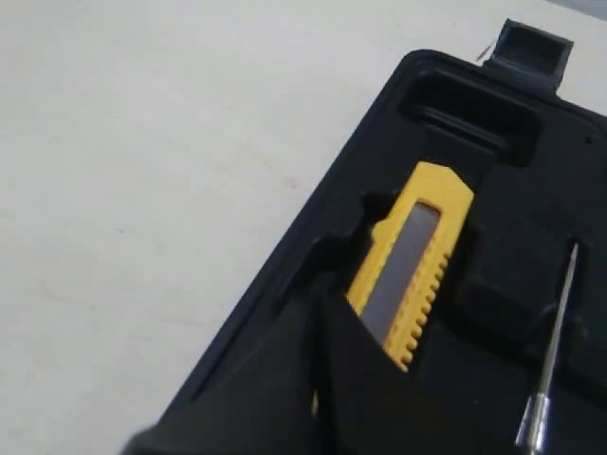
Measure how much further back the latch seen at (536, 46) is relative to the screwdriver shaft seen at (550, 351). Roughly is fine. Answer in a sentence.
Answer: The latch seen at (536, 46) is 3 inches farther back.
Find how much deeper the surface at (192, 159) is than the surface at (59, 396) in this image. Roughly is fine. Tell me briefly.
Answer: Close to 2 inches.
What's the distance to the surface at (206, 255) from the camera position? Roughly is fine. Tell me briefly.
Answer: 6 inches.
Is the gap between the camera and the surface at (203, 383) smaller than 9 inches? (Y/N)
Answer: Y.
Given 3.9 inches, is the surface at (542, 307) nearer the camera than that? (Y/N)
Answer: N.
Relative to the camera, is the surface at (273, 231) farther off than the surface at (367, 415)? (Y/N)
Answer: Y.
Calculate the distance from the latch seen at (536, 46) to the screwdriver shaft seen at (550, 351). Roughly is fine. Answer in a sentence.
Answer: The distance is about 5 inches.
